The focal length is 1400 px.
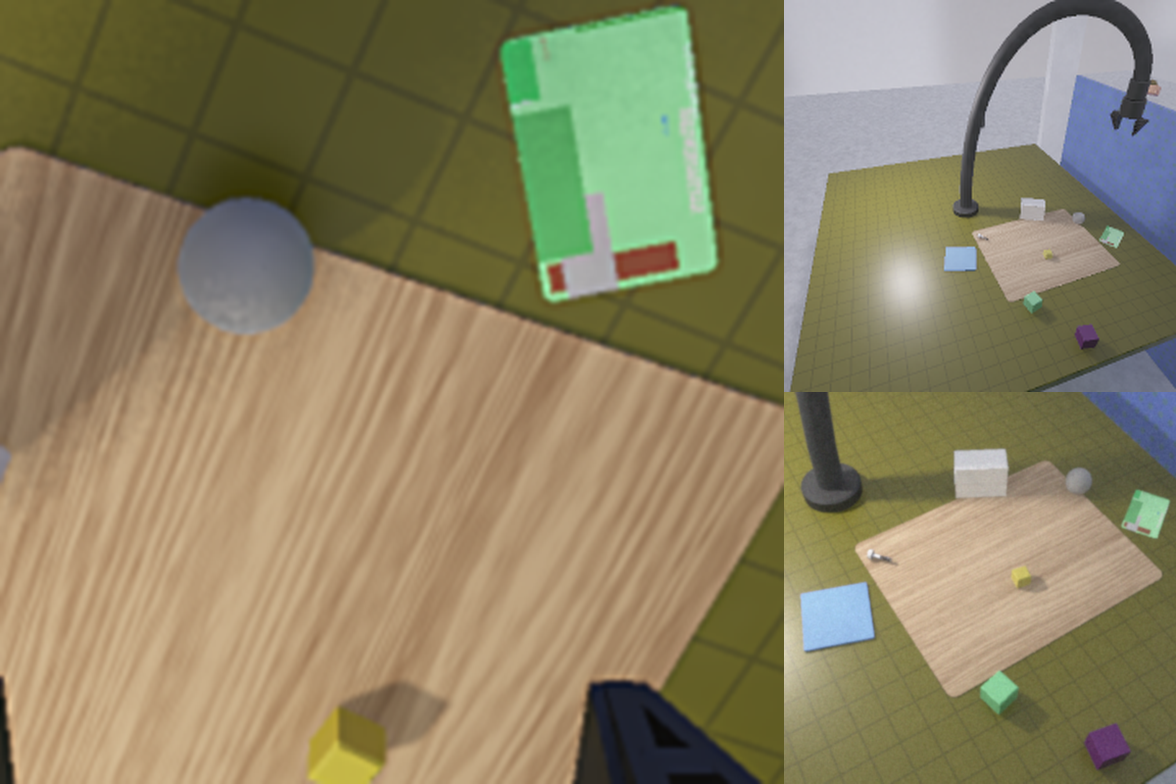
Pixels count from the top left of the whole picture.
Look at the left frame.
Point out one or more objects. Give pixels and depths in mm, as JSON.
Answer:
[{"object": "card", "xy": [612, 153], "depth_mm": 415}, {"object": "ball", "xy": [246, 268], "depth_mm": 389}]

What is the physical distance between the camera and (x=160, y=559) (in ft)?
1.596

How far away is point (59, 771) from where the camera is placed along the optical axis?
0.535 metres

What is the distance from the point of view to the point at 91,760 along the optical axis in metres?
0.532

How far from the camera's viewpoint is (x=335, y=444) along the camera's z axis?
464 millimetres

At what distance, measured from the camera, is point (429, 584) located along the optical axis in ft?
1.622
